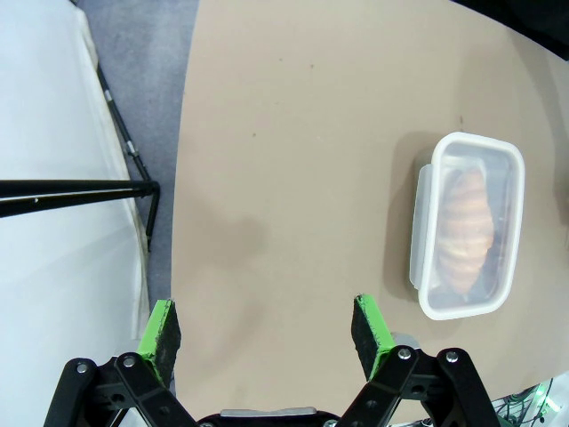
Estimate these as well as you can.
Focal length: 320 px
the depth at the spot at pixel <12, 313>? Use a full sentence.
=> The camera sees the spot at pixel <12, 313> at a depth of 46.8 cm.
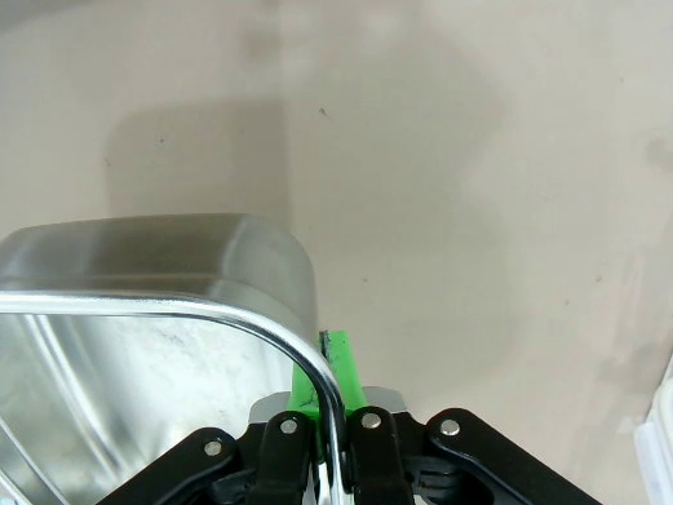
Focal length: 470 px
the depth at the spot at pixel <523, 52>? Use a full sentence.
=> The camera sees the spot at pixel <523, 52> at a depth of 21.6 cm.
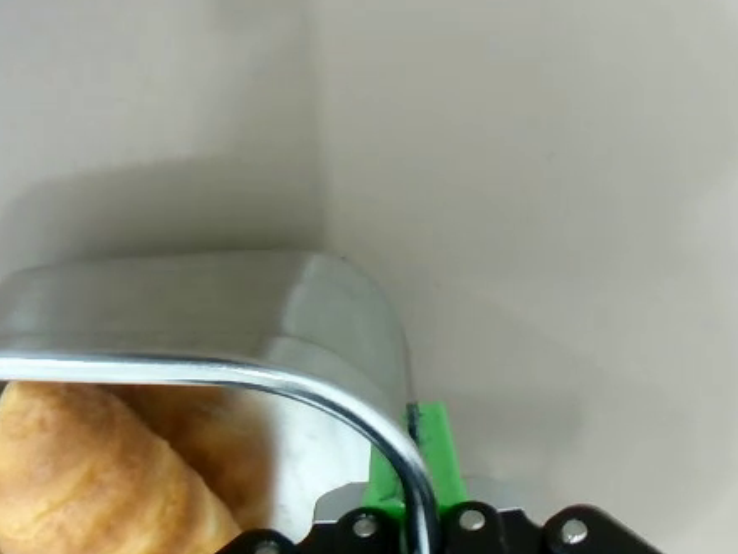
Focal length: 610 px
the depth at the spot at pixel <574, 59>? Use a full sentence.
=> The camera sees the spot at pixel <574, 59> at a depth of 12.4 cm.
